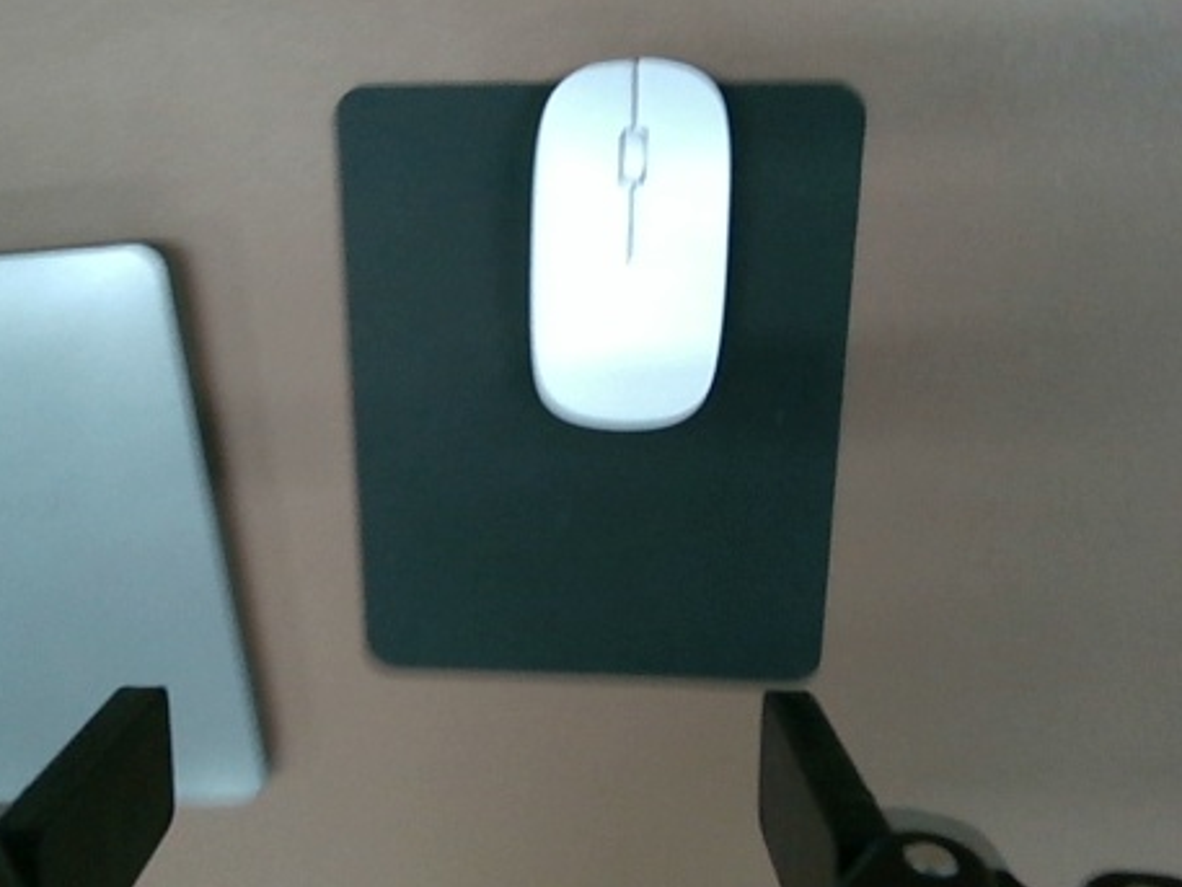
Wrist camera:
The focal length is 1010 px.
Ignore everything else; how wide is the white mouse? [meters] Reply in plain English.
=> Side to side, the width of the white mouse is about 0.058 m.
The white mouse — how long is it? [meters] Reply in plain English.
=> A ruler laid along the white mouse would read about 0.114 m.
